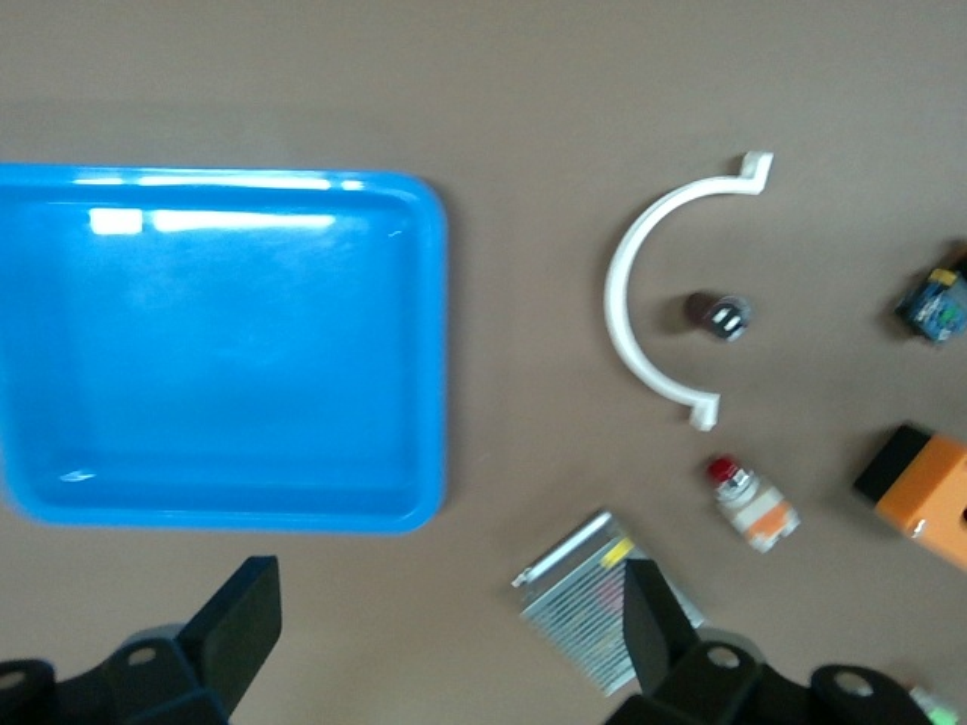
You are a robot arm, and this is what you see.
find the forward offset of the blue tray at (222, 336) from the fingertips along the gripper's axis
28.3cm
Which way, and how far, should the hand shift sideways to be centered on the white curved clamp?
18.8cm to the right
How far must the end effector move forward until its tips are level with the white curved clamp?
24.8cm
Which direction, left or right, aligns the end effector with the blue tray?
left
For the white curved clamp, give the up-or-down offset from the gripper's boresight in the wrist image.
16.9cm up
